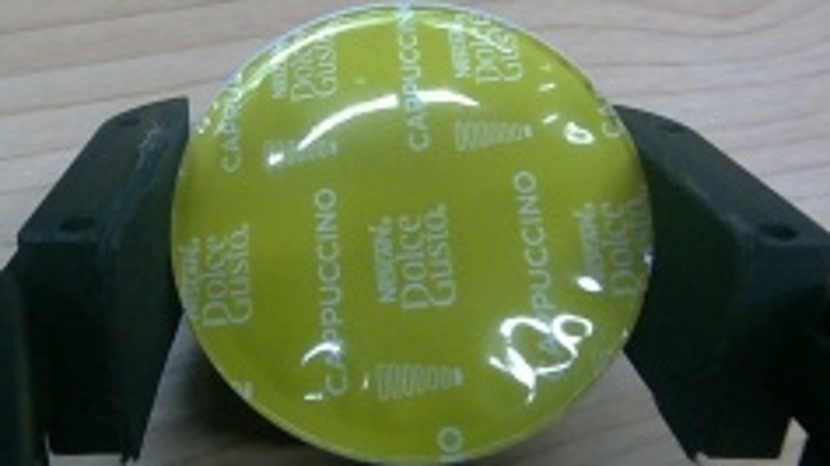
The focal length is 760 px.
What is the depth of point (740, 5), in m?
0.152
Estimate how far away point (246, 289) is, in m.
0.074
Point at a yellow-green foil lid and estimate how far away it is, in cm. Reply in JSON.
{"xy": [415, 233], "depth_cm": 7.3}
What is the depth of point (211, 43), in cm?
14.7
